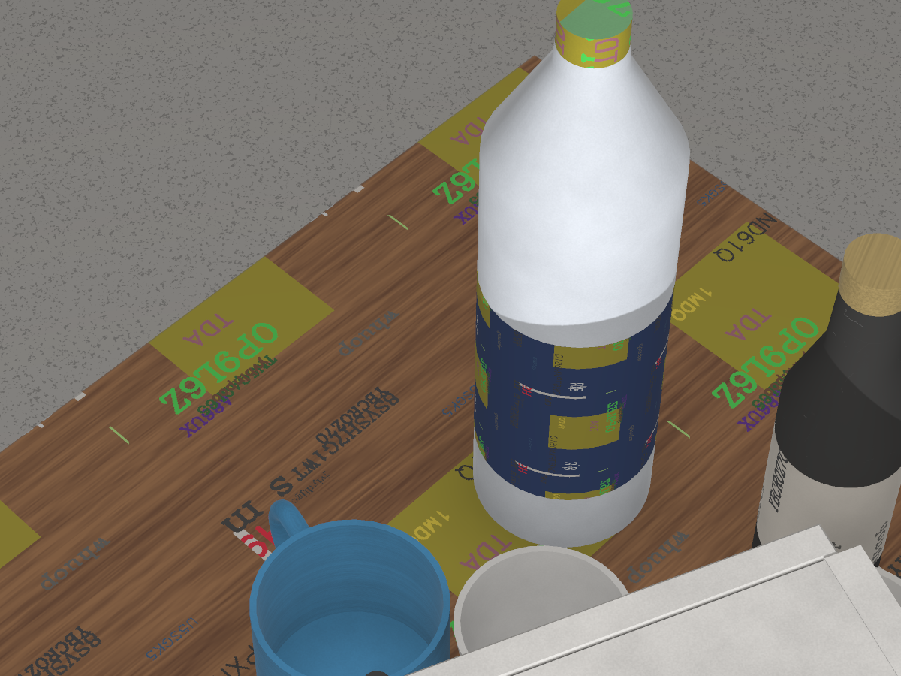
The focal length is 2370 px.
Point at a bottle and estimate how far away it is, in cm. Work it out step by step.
Pixel: (575, 284)
Edges: (476, 271), (675, 275)
Span in pixels = √((675 - 476)² + (275 - 271)²) = 199 px
Actual span ≈ 8.6 cm
Distance = focal length × actual span / span in pixels = 2370 × 8.6 / 199 = 102.4 cm
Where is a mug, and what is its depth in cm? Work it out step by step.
Pixel: (347, 600)
Edges: (252, 587), (447, 587)
Span in pixels = 447 - 252 = 195 px
Actual span ≈ 8.6 cm
Distance = focal length × actual span / span in pixels = 2370 × 8.6 / 195 = 104.5 cm
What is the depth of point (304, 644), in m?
1.106
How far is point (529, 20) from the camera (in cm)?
228.9
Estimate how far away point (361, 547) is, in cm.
107.5
